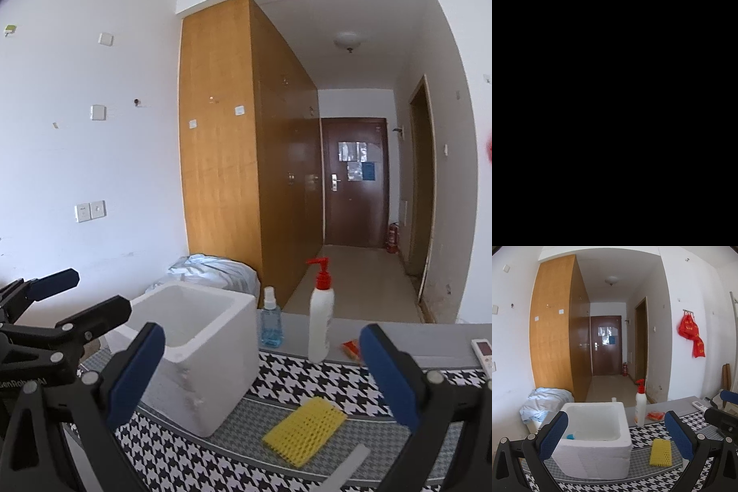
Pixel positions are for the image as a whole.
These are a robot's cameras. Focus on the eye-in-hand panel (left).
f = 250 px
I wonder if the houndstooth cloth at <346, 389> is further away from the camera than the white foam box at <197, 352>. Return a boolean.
true
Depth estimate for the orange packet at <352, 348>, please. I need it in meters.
roughly 0.413 meters
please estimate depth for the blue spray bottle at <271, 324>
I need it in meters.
roughly 0.474 meters
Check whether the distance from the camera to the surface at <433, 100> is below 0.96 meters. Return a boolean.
false
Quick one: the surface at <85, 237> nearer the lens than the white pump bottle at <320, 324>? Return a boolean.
false
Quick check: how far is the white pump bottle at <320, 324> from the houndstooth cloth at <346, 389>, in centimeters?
roughly 12.5 centimeters
